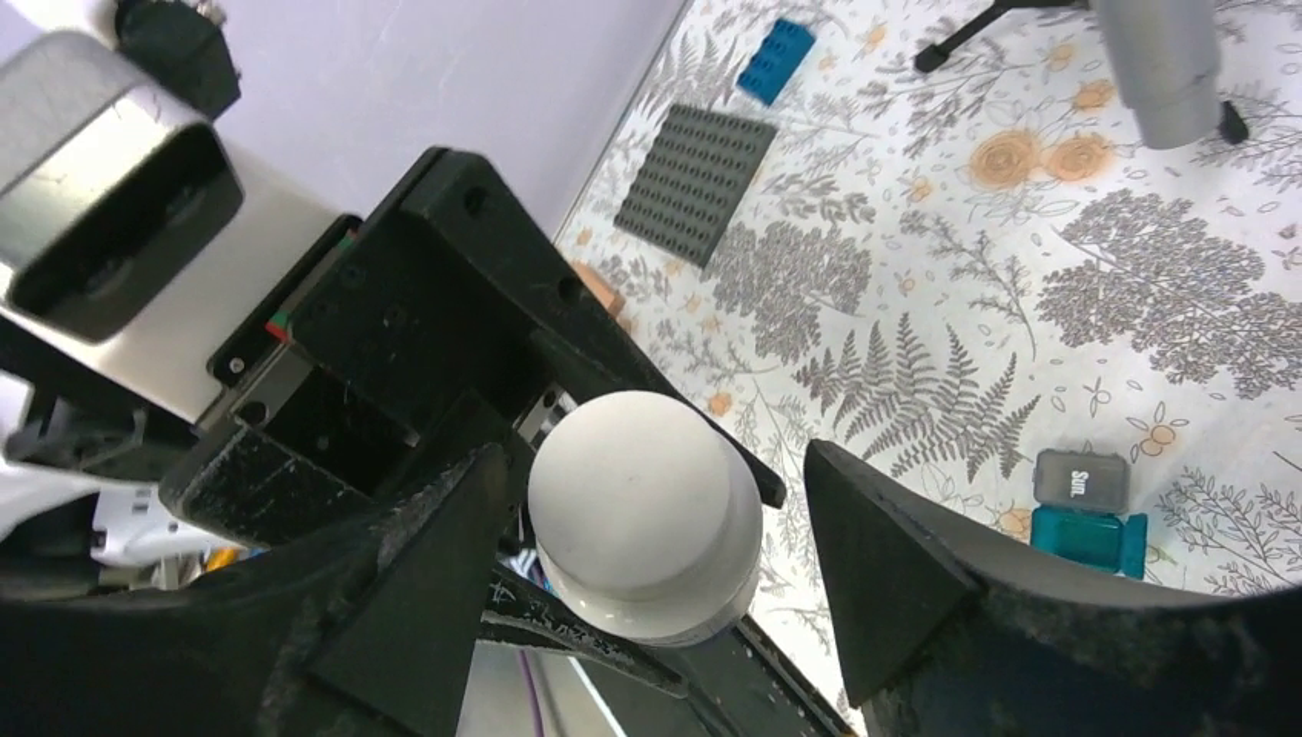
Jaw opening for the white bottle? Reply in plain English.
Answer: Measured across, the white bottle comes to 0.044 metres.
